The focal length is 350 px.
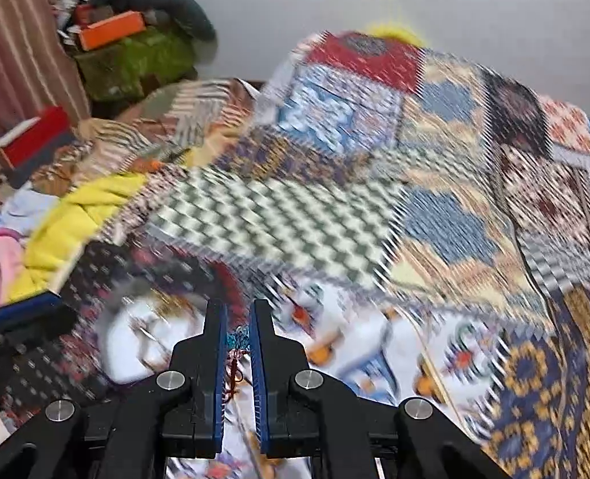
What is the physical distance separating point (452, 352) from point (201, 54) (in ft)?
6.059

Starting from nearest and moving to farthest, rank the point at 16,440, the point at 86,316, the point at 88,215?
the point at 16,440
the point at 86,316
the point at 88,215

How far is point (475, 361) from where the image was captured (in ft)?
0.786

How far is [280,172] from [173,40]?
1364 millimetres

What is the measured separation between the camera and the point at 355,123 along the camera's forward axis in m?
0.603

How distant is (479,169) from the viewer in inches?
20.39

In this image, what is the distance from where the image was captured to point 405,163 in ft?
1.569

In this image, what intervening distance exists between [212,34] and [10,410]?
174.6 cm

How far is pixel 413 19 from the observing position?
1.162m

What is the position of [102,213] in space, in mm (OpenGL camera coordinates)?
(-286, 38, -471)

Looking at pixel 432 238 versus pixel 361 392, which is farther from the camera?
pixel 432 238

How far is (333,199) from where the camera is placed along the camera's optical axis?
37.4 cm

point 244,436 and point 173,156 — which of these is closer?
point 244,436

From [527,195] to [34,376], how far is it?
715mm

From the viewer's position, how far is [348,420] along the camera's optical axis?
0.065 meters

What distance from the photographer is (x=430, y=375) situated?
24.2cm

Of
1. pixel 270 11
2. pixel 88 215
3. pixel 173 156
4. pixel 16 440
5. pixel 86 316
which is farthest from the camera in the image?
pixel 270 11

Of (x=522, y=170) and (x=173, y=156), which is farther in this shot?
(x=173, y=156)

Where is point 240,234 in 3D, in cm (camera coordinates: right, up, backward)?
(-5.3, 0.5, -34.6)

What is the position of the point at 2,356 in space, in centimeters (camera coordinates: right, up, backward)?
(-12.3, -5.4, -10.7)

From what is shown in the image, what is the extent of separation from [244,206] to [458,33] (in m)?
1.298

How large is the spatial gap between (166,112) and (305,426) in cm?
112.3

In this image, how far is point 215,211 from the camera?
0.370m
